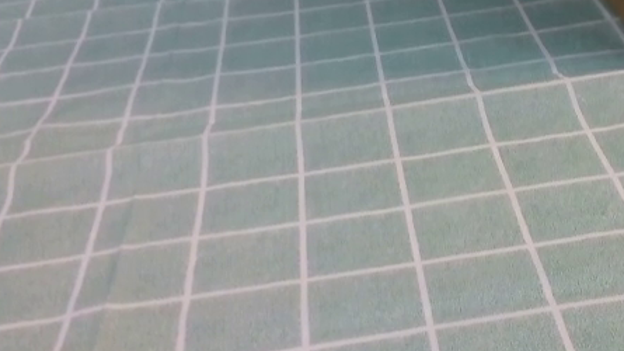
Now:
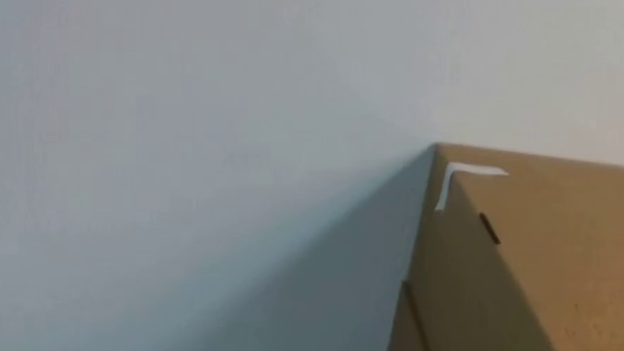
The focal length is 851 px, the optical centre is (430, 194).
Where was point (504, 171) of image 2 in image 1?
out of view
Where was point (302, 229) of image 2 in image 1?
out of view
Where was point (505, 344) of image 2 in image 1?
out of view
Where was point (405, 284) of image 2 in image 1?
out of view
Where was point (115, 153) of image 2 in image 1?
out of view
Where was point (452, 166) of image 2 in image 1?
out of view
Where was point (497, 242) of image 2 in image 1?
out of view
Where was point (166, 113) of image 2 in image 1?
out of view
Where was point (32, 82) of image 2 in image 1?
out of view
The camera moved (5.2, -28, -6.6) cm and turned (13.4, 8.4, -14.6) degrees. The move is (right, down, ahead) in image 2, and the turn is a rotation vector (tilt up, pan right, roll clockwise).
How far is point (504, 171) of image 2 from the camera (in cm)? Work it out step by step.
Same point in image 1: out of view, so can't triangulate
Depth by eye ≈ 70.3 cm
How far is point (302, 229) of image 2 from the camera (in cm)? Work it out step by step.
Same point in image 1: out of view, so can't triangulate
Depth by eye ≈ 73.7 cm
